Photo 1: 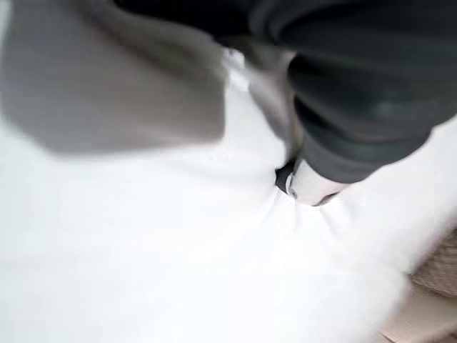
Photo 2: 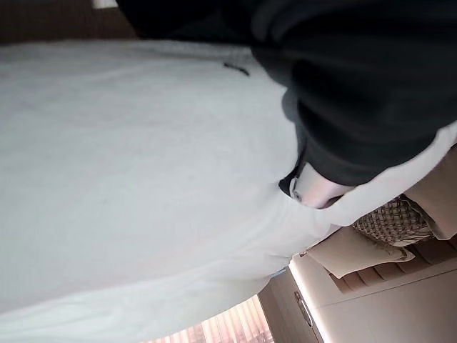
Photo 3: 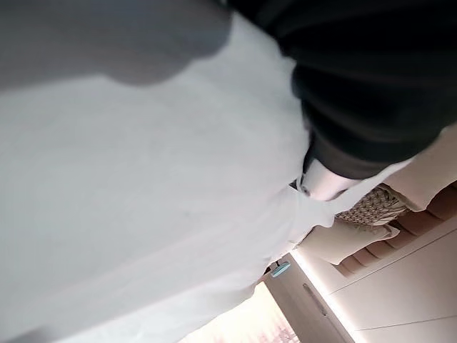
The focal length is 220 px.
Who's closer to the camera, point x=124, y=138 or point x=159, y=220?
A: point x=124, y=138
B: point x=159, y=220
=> A
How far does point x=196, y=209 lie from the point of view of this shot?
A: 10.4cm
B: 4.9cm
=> A
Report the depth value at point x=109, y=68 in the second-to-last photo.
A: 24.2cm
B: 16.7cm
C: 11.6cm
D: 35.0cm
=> C
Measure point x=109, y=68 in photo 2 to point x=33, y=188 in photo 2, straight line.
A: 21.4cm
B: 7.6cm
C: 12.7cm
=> B
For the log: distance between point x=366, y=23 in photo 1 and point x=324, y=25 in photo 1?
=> 1.7cm
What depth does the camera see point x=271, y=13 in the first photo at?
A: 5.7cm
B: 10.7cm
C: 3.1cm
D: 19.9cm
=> B
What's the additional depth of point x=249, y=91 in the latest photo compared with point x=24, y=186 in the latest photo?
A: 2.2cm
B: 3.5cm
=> A
